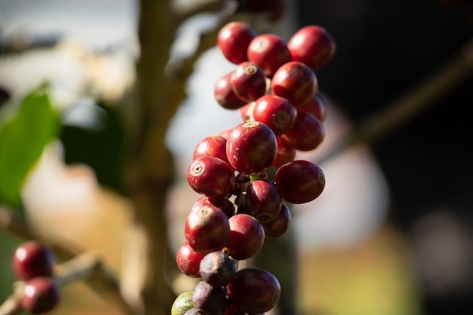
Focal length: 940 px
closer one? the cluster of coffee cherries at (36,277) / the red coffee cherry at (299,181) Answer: the red coffee cherry
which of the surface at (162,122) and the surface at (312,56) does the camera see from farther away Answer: the surface at (162,122)
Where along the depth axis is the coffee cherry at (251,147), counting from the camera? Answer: approx. 240 mm
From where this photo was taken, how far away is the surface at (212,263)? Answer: approx. 226 mm
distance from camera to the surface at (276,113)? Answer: approx. 260 mm
